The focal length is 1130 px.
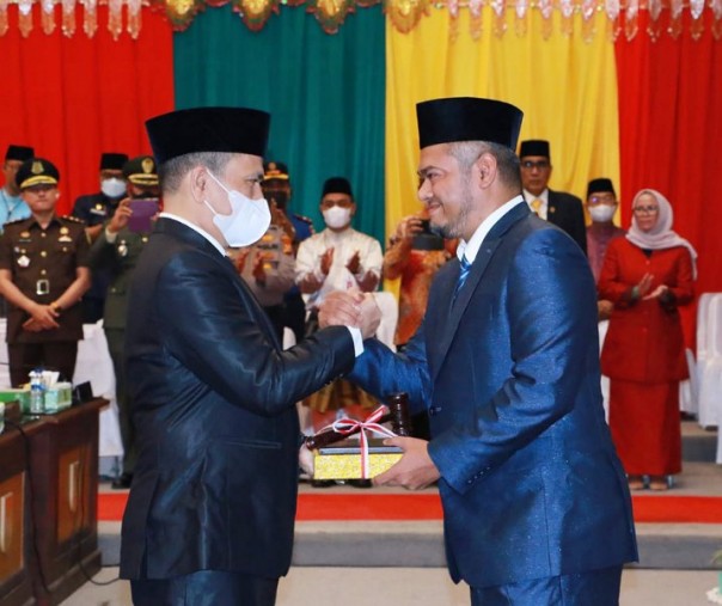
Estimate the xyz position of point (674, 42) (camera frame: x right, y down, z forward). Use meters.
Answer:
(2.15, -1.78, 7.73)

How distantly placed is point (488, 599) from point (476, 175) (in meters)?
0.81

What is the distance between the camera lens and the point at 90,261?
18.6 feet

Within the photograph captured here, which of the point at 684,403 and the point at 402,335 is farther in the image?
the point at 684,403

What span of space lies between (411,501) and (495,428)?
3.63 meters

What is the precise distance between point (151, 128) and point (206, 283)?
0.38m

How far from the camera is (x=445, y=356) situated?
7.09 feet

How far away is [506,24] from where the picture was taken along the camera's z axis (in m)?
7.71

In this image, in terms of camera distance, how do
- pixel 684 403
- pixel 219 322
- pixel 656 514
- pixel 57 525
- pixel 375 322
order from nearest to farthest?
pixel 219 322
pixel 375 322
pixel 57 525
pixel 656 514
pixel 684 403

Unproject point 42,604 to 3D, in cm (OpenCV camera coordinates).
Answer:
(-115, 109, 407)

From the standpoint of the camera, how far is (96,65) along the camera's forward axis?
802 centimetres

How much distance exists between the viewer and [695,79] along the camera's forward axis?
25.5ft

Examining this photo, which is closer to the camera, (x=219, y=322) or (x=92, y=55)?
(x=219, y=322)

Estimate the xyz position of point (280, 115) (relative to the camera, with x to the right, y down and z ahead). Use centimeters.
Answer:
(-57, -132, 794)

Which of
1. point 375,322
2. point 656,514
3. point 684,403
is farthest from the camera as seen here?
point 684,403

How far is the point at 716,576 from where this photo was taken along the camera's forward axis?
15.5 ft

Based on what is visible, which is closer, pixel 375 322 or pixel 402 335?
pixel 375 322

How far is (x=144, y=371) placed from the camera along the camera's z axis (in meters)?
2.16

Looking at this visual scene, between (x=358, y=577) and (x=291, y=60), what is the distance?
4268 millimetres

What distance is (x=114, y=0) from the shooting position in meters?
7.79

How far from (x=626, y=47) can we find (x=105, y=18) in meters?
3.63

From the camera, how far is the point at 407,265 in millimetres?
5707

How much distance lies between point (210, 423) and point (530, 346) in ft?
2.01
